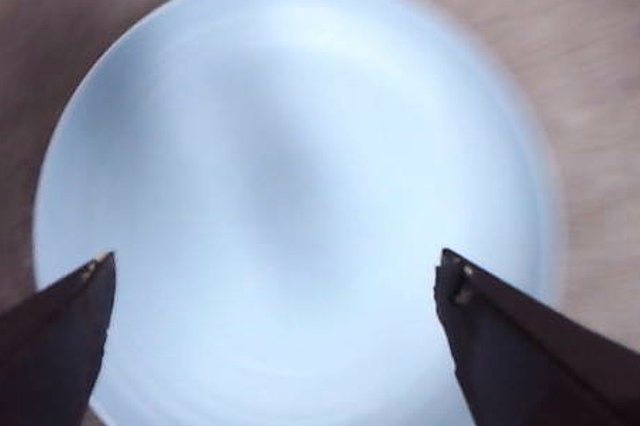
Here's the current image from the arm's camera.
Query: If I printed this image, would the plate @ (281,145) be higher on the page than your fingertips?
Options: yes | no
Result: yes
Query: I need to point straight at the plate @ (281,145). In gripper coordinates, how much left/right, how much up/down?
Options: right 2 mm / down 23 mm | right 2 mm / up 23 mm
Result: right 2 mm / down 23 mm
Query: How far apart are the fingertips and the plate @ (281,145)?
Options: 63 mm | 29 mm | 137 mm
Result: 137 mm
